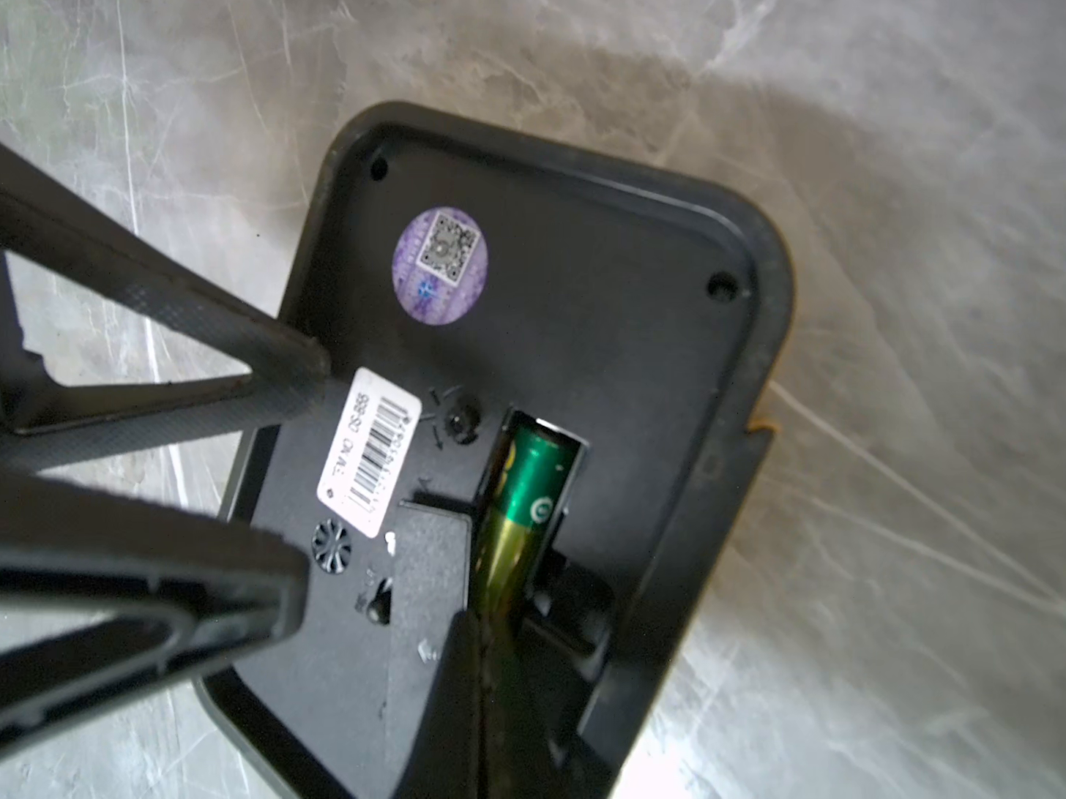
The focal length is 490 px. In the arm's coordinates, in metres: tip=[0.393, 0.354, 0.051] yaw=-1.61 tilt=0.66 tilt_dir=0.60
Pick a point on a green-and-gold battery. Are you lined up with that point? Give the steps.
Green-and-gold battery: pixel (543, 449)
Spot straight below the gripper: (540, 569)
Gap right in the picture ≈ 0.012 m
Gap up in the picture ≈ 0.034 m
Picture right, in the arm's axes = (cos(yaw), sin(yaw)) = (cos(-1.61), sin(-1.61)) = (-0.039, -0.999)
Picture up, in the arm's axes = (-sin(yaw), cos(yaw)) = (0.999, -0.039)
Move = gap right × picture right + gap up × picture up = 0.012 × (-0.039, -0.999) + 0.034 × (0.999, -0.039) = (0.033, -0.013) m
New position = tip + move = (0.393, 0.354) + (0.033, -0.013) = (0.426, 0.341) m
Distance to move = √(0.033² + (-0.013)²) = 0.035 m
Lined up (within 0.02 m)? 0.035 ≥ 0.02, so no
